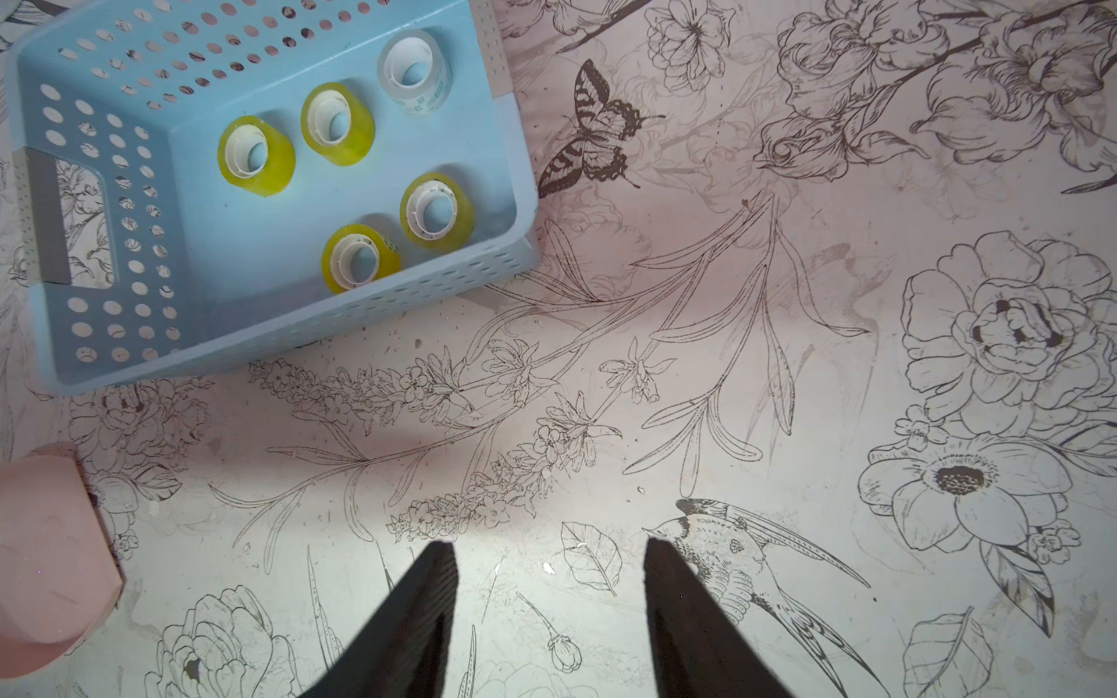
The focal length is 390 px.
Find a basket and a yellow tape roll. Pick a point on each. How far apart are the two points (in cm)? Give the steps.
Basket: at (149, 71), depth ~ 27.0 cm
Yellow tape roll: at (265, 178), depth ~ 28.5 cm
Offset across the image ~ 9.5 cm
Depth offset = 28.5 - 27.0 = 1.5 cm
Distance = sqrt(offset across the image**2 + depth offset**2) = sqrt(9.5**2 + 1.5**2) = 9.6 cm
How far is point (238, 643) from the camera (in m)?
0.29
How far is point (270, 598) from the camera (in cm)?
28.4
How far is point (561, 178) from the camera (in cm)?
26.4
